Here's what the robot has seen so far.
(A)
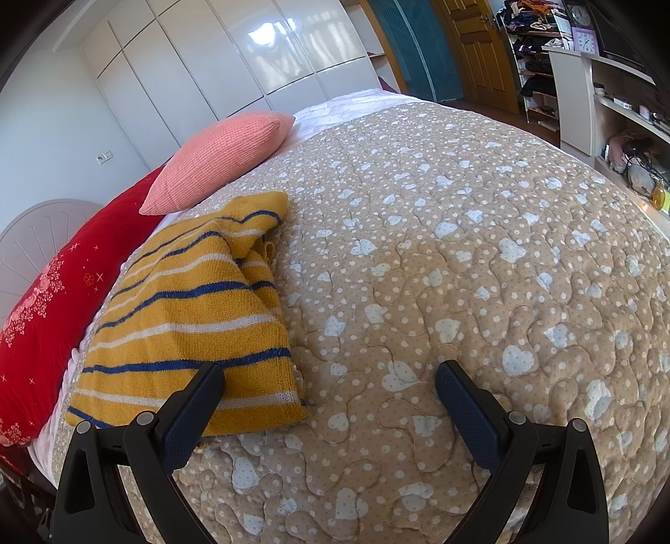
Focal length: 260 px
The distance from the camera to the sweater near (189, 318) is 12.2 cm.
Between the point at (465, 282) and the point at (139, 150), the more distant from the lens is the point at (139, 150).
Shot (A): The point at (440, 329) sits 11.1 cm from the camera.
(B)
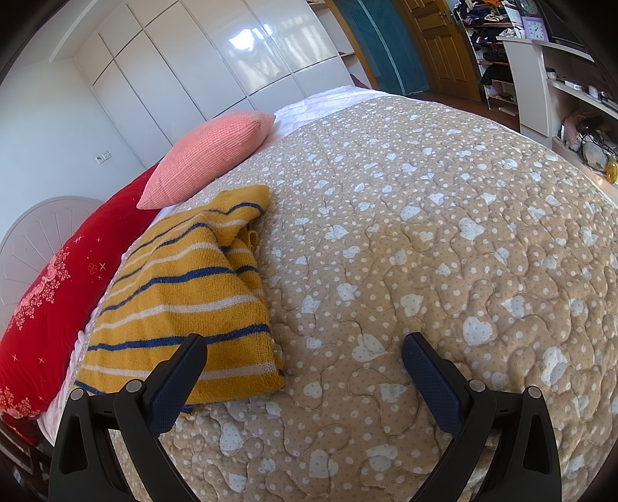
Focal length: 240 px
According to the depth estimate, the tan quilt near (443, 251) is 11.7 cm from the camera.
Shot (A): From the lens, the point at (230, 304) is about 12.3 cm away.
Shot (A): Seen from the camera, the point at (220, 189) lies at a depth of 49.8 cm.
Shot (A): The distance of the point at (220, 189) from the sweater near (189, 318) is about 47.3 cm.
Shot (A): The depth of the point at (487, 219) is 13.8 cm.
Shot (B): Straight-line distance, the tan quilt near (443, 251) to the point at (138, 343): 20.0 cm.
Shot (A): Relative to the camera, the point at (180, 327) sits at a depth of 12.0 cm.
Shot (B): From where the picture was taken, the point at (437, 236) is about 12.6 cm away.
